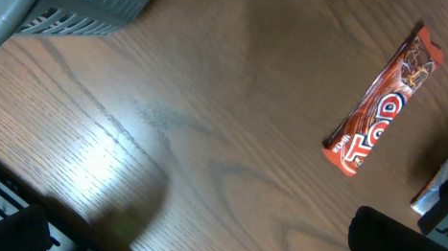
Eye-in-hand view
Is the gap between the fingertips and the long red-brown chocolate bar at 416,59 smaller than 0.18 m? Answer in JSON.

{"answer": false}

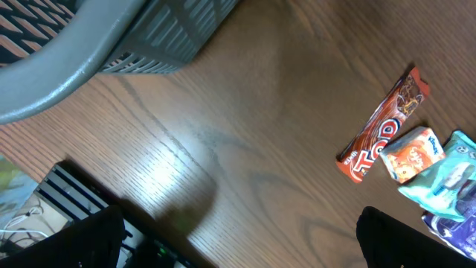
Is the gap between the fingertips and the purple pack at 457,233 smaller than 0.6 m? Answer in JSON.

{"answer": true}

